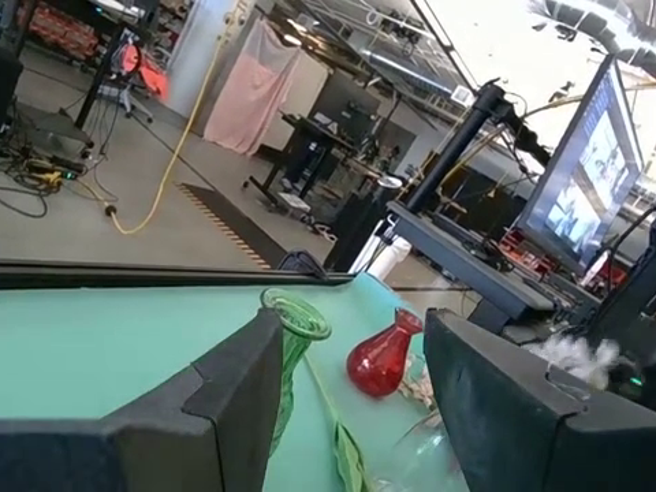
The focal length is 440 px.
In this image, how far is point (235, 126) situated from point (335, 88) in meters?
1.69

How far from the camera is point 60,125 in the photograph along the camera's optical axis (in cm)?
275.9

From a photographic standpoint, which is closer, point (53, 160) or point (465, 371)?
point (465, 371)

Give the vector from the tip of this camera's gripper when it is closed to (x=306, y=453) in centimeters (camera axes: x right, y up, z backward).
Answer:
(-2.6, -15.6, -26.3)

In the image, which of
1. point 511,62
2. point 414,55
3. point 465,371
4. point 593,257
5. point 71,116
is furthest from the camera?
point 414,55

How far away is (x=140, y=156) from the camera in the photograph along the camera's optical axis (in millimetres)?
3654

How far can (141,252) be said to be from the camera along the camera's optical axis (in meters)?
2.28

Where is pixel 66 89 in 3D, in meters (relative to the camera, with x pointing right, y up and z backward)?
(-2.125, 1.270, -3.516)

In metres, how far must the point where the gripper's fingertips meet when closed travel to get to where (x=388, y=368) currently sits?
0.43

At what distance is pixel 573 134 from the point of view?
97.7 cm

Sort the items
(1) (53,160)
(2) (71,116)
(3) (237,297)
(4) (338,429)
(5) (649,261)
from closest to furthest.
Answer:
1. (4) (338,429)
2. (3) (237,297)
3. (5) (649,261)
4. (1) (53,160)
5. (2) (71,116)

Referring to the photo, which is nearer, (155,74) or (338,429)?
(338,429)

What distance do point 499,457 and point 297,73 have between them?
18.913 feet

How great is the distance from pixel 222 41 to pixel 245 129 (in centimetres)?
101.1

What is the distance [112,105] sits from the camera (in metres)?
3.95

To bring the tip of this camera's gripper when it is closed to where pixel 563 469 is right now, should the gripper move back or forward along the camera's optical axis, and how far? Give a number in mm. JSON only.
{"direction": "back", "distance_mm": 52}

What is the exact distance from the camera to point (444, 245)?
1098mm

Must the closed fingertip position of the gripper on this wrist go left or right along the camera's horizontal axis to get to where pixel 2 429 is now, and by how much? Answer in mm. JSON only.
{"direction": "left", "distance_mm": 33}

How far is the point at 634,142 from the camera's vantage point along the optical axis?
1.29 meters

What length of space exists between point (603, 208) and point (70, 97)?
3662mm

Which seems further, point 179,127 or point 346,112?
point 179,127

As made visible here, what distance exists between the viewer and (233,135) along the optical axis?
17.963ft

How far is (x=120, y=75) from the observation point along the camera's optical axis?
3550 mm

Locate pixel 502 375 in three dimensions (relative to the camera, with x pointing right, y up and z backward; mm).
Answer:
(28, -21, -72)

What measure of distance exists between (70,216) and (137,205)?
1.893ft

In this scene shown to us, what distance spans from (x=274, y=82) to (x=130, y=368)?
5430mm

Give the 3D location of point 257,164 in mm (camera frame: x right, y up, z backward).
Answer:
(-908, 1043, -5672)
